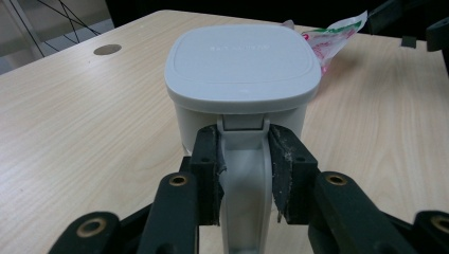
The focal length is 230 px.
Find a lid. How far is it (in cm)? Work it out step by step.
Pixel: (241, 68)
Endpoints: (165, 69), (320, 69)
Apparent size = 320 - 165 = 155 px
Physical size ≈ 6.4 cm
Distance from the camera = focal length · physical size / apparent size = 230 · 6.4 / 155 = 9.5 cm
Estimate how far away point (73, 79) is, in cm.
34.0
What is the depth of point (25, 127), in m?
0.26
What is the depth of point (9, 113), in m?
0.28
